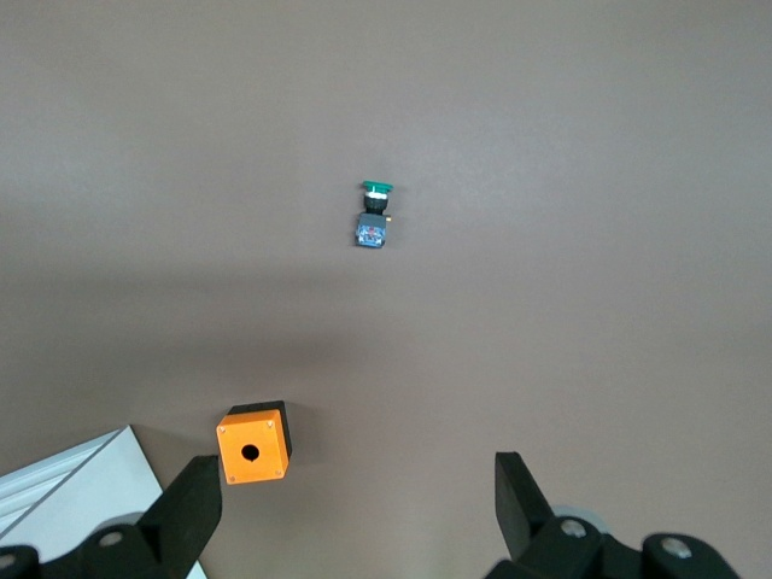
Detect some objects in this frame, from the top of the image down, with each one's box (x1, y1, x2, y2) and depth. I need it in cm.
1. small blue toy figure: [356, 181, 393, 248]; 56.5 cm
2. orange black box: [217, 400, 292, 485]; 56.8 cm
3. white panel: [0, 427, 162, 562]; 54.9 cm

